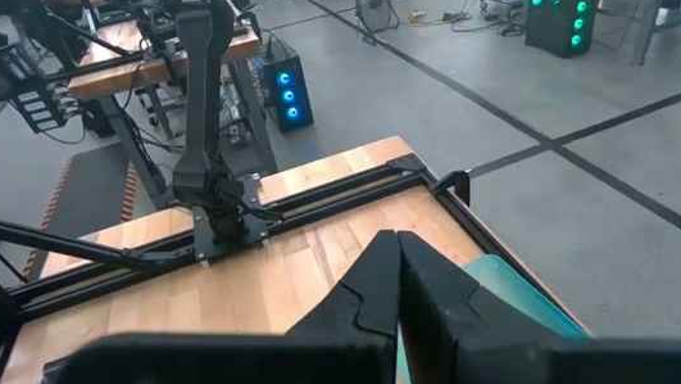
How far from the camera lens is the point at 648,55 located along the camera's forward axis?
298.0 centimetres

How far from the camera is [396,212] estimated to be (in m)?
0.737

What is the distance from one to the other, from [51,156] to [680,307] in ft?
12.188

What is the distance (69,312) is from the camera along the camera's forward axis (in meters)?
0.675

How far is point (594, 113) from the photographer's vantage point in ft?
8.159

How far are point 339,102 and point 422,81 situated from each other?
685 millimetres

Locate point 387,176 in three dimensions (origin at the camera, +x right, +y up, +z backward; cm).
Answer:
(9.5, 3.1, -81.1)

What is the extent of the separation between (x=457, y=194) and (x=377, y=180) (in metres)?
0.156

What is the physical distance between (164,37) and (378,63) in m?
2.258

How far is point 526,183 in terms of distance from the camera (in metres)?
2.078

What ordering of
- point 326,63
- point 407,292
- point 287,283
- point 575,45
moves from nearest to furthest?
point 407,292 < point 287,283 < point 575,45 < point 326,63

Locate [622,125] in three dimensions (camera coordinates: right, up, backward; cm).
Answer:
(166.3, 39.3, -233.9)

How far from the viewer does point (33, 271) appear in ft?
2.484

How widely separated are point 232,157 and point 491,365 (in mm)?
2491

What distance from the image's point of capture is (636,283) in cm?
151.9

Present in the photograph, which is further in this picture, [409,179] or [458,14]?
[458,14]

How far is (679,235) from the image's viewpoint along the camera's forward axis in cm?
165.7

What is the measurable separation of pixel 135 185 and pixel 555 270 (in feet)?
7.573

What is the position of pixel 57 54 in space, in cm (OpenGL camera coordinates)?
(-118.7, 57.6, -174.3)

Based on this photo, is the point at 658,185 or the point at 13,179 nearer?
the point at 658,185

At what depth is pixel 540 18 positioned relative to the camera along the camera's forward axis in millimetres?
3333

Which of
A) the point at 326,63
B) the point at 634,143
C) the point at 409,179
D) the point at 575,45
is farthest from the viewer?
the point at 326,63

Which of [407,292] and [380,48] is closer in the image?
[407,292]
